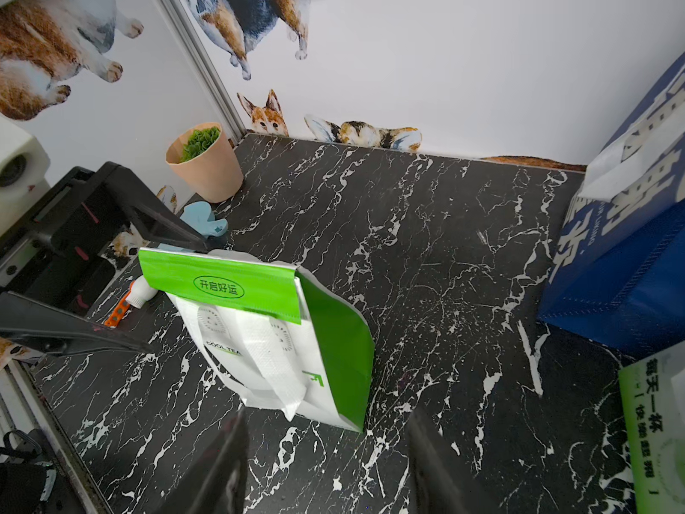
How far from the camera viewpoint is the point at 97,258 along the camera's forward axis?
20.8 cm

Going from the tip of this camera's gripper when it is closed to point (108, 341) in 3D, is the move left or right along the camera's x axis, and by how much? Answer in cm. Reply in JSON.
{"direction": "left", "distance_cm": 13.3}

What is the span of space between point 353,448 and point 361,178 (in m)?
0.427

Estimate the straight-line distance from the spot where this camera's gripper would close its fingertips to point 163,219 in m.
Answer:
0.182

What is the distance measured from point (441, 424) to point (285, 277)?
271 mm

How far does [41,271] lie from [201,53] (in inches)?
28.31

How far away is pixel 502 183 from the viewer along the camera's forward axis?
480 millimetres

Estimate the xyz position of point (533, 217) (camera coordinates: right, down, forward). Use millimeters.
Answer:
(276, -53, 432)

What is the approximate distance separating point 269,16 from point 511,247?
0.577m

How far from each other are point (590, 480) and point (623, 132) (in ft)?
1.059

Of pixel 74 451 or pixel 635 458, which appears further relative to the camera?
pixel 74 451

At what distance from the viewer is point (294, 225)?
54.7 cm

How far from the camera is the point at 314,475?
12.60 inches

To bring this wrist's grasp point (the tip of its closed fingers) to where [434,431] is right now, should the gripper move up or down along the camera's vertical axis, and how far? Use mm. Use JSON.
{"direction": "down", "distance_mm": 125}

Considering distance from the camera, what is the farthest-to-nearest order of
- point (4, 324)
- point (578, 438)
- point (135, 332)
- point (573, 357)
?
point (135, 332) > point (573, 357) > point (578, 438) > point (4, 324)

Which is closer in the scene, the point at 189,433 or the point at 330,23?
the point at 189,433

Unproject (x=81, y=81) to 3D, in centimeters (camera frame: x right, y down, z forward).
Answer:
(-51.3, -32.1, 54.0)

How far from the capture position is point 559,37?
381 mm

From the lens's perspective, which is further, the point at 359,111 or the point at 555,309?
the point at 359,111

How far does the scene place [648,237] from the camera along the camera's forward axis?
0.229 m

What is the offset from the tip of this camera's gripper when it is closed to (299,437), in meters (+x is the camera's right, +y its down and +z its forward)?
(-0.049, 0.153, 0.250)

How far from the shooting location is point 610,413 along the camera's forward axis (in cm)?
29.3

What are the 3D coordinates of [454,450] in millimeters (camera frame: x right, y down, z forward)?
(116, 189, 304)

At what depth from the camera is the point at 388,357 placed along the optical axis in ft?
1.219

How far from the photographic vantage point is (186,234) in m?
0.210

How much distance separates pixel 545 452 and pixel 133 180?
0.427 metres

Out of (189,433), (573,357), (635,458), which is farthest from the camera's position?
(189,433)
